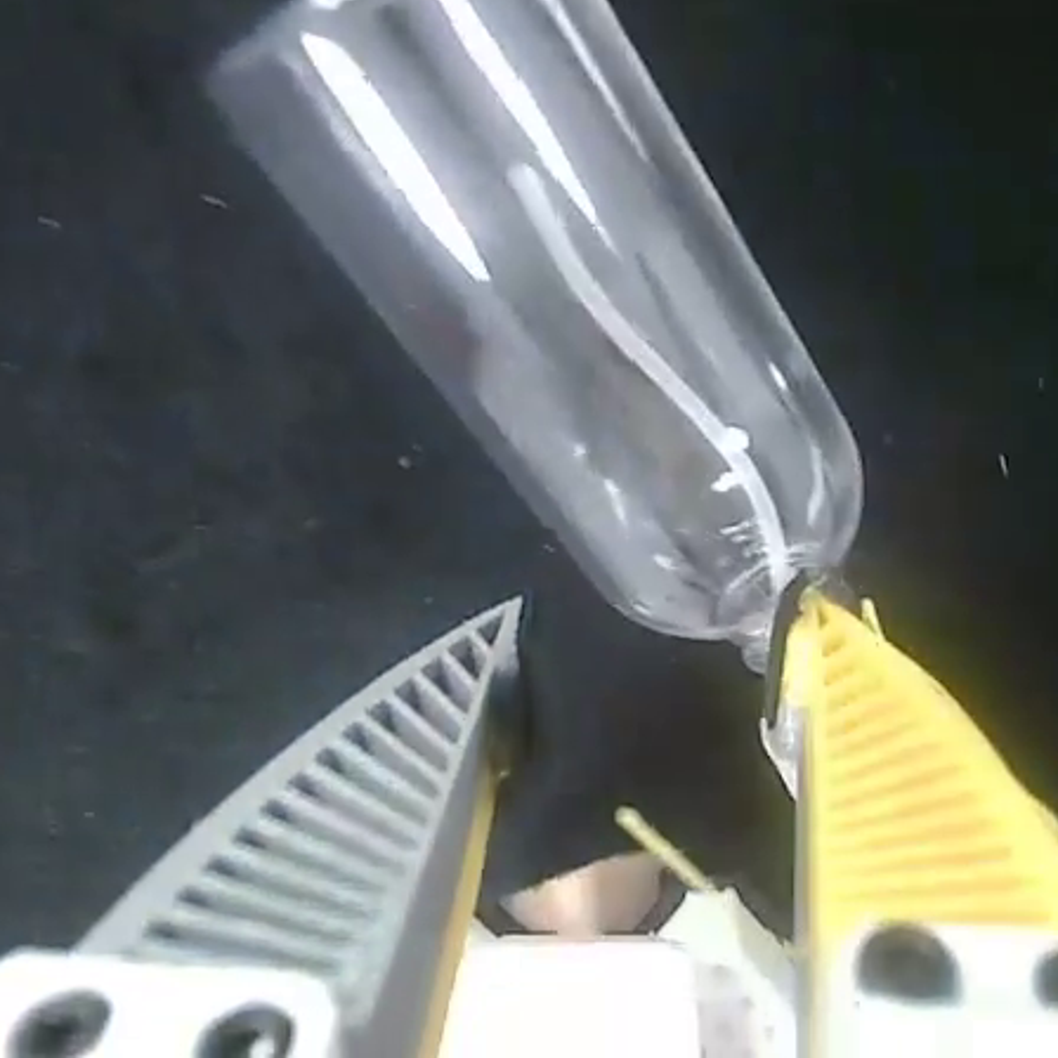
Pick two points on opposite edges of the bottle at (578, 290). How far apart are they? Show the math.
Real span ≈ 5.1 cm
Endpoints: (445, 396), (711, 187)
Span in pixels = √((711 − 445)² + (396 − 187)²) = 338 px
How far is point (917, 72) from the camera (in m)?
0.146
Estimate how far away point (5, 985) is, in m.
0.072
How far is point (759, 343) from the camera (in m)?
0.153
